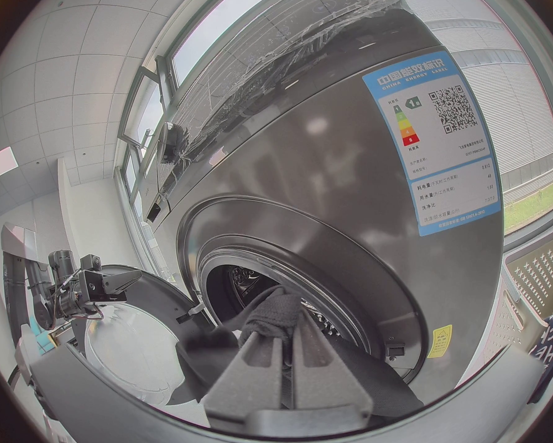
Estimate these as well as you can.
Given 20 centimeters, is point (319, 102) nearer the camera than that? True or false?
True.
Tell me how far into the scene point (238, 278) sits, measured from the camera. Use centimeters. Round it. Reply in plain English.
Estimated at 41 centimeters.
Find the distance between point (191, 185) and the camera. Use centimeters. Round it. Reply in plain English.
Somewhere near 19 centimeters.
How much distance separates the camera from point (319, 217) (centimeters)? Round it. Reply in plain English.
Its depth is about 12 centimeters.
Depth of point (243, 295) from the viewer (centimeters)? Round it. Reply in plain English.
Maybe 41 centimeters.
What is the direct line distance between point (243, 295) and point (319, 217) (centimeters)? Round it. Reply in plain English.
About 38 centimeters apart.
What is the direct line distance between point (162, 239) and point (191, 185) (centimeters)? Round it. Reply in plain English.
They're about 23 centimeters apart.
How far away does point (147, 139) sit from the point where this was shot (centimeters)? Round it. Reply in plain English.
I'd estimate 172 centimeters.
